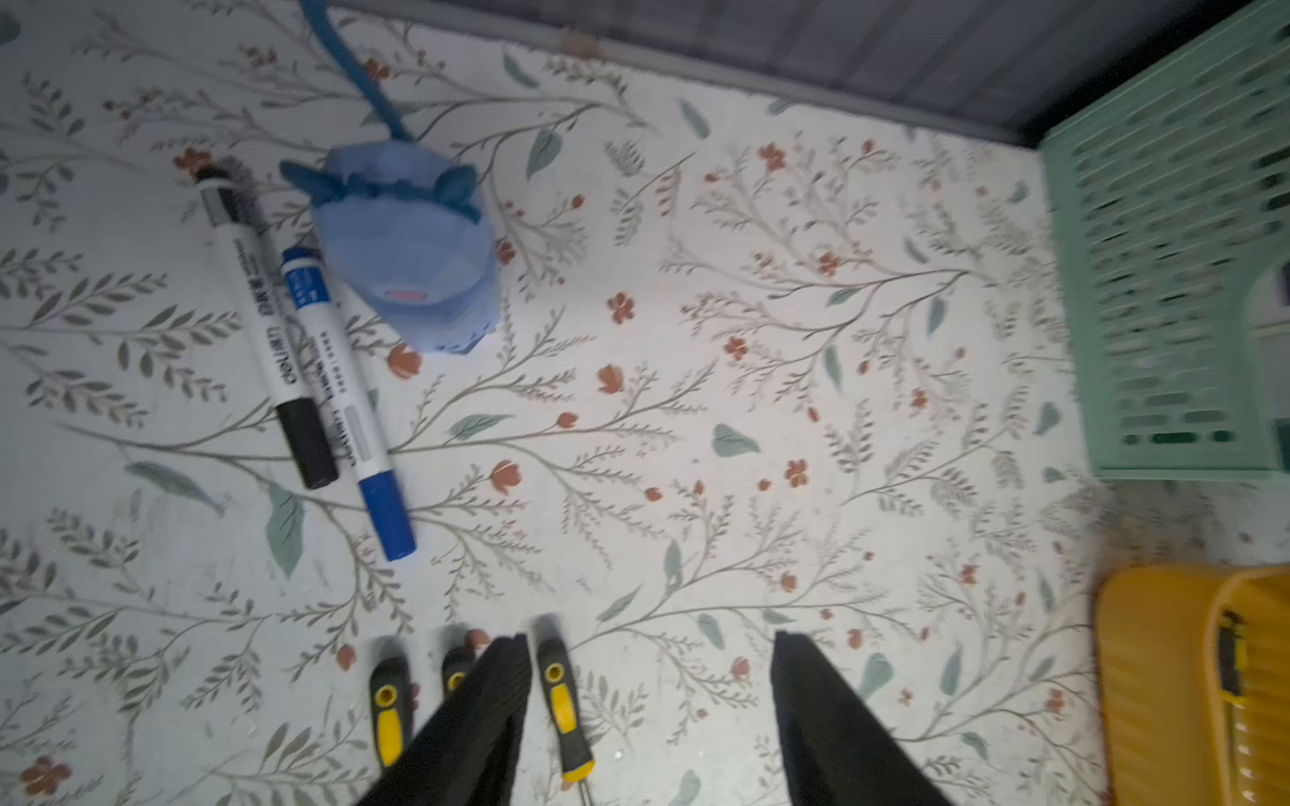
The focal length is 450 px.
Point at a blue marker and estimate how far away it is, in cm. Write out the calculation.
Position in the image: (347, 404)
Endpoints: (292, 247), (400, 557)
Size in the image = sqrt((400 - 292)^2 + (557 - 247)^2) = 328 px
Physical size: about 13.9 cm
Depth = focal length * physical size / size in the image = 450 * 13.9 / 328 = 19.1 cm
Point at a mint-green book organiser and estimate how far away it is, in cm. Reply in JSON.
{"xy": [1166, 166], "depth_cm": 29.3}
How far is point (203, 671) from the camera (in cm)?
19.1
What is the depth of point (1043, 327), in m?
0.340
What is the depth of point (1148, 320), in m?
0.303
